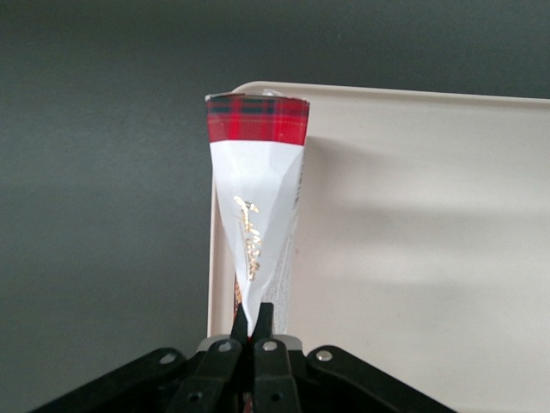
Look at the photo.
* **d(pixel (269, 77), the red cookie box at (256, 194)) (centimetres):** 16
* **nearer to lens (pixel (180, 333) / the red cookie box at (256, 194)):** red cookie box at (256, 194)
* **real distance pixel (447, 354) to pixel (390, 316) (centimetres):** 6
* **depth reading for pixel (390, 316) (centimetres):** 28
